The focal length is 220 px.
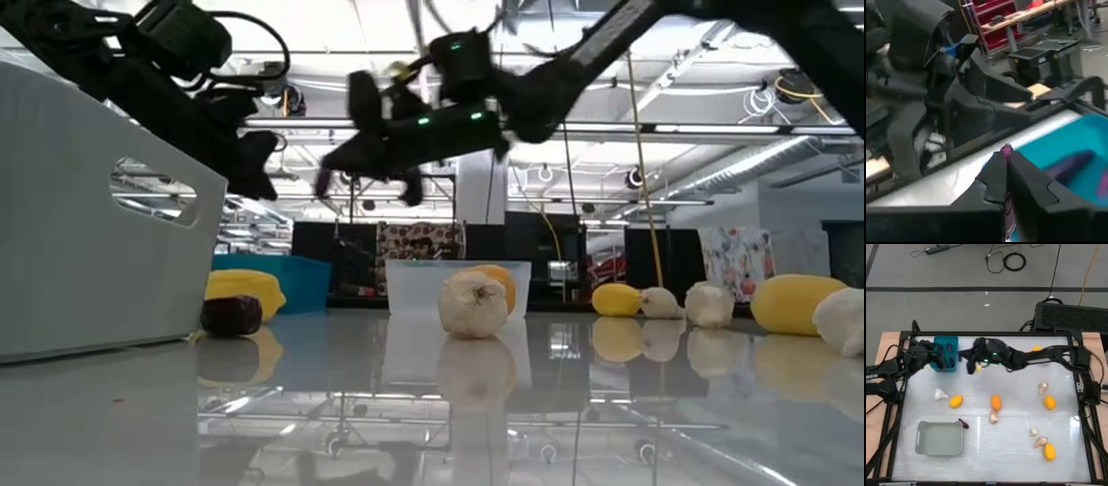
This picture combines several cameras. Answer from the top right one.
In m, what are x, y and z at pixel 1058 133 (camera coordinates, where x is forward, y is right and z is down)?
(0.310, 0.102, 0.018)

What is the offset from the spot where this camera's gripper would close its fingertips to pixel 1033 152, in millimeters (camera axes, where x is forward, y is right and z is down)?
(201, 55, 26)

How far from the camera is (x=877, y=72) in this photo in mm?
189

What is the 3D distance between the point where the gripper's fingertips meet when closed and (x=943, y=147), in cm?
10.3

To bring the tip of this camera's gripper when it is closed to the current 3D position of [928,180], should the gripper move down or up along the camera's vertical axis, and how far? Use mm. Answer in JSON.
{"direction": "down", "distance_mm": 97}

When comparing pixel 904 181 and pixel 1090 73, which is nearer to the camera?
pixel 904 181

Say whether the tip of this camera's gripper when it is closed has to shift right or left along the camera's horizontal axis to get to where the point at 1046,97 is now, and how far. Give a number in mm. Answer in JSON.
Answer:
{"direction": "right", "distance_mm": 121}

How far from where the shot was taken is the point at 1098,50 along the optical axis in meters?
3.098

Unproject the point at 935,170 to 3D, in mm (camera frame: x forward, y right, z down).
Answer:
(435, -103, 99)

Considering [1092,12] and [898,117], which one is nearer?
[898,117]

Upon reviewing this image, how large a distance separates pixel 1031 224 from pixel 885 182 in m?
0.434

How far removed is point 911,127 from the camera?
143 millimetres

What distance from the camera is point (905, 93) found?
182 millimetres

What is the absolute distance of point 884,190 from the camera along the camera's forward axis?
419mm

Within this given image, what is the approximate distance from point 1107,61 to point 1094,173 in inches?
112.26

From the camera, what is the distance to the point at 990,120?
7.56 inches

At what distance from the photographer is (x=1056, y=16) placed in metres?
3.532

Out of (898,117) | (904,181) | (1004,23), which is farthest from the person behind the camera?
(1004,23)

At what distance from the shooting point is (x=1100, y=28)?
146.69 inches

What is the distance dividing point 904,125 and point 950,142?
62 mm

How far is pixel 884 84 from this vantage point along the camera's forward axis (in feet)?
0.610

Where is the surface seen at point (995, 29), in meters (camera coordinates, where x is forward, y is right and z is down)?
(3.243, 0.125, -1.368)

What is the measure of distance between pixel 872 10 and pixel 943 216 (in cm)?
22.0

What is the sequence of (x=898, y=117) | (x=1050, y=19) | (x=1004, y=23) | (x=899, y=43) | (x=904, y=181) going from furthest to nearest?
(x=1050, y=19) → (x=1004, y=23) → (x=904, y=181) → (x=899, y=43) → (x=898, y=117)

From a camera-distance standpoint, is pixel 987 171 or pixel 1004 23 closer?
pixel 987 171

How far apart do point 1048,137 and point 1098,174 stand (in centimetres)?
8.5
